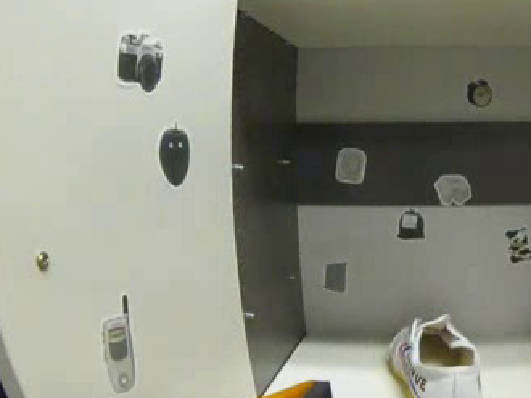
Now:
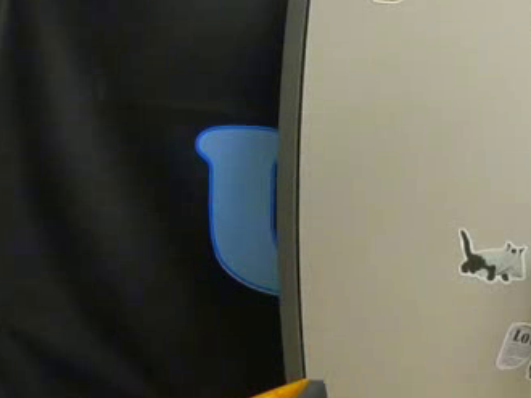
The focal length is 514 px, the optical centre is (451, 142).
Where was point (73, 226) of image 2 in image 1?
hidden
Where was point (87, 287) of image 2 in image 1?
hidden
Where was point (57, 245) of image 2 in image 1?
hidden
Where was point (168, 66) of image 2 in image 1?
hidden
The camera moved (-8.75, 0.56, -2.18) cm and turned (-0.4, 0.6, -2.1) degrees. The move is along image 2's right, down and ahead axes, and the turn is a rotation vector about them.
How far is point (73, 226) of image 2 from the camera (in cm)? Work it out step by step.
Match in image 1: hidden, so can't triangulate
Depth ≈ 70.1 cm
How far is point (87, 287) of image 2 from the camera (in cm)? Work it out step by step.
Match in image 1: hidden, so can't triangulate
Depth ≈ 70.2 cm
